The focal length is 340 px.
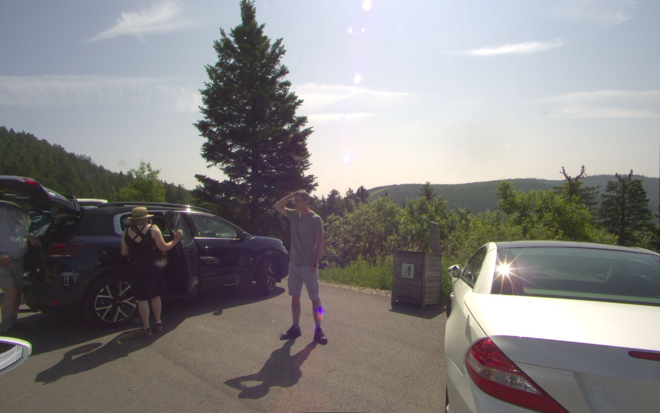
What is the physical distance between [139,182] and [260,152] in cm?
897

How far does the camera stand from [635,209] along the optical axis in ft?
151

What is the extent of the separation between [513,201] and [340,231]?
33.5 ft

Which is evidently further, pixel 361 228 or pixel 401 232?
pixel 361 228

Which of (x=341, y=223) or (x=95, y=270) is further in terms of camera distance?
(x=341, y=223)

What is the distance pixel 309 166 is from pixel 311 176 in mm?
492

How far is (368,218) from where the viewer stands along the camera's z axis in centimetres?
2242

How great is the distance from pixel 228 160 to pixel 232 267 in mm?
10802

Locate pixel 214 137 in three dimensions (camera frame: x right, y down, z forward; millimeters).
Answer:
(-4943, -3098, 14371)

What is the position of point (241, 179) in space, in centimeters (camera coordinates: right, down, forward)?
(-397, -144, 1508)

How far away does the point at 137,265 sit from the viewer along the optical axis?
13.6 ft

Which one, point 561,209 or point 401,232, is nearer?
point 561,209

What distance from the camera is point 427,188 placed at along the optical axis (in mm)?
27277

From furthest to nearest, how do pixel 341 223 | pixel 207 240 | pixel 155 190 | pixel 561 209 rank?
pixel 341 223 → pixel 155 190 → pixel 561 209 → pixel 207 240

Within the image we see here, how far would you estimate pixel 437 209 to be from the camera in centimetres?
2119

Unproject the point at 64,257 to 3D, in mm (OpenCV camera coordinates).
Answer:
(-3290, 530, 4168)

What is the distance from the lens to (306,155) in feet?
54.2

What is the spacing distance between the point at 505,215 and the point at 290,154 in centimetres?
1049

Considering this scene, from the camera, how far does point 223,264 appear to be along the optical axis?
19.5 ft

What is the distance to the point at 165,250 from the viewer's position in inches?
170

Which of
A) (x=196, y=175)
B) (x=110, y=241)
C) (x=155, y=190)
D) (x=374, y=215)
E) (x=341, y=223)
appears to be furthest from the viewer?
(x=341, y=223)

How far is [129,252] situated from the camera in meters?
4.19

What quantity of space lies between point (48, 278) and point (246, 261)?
2.82 meters
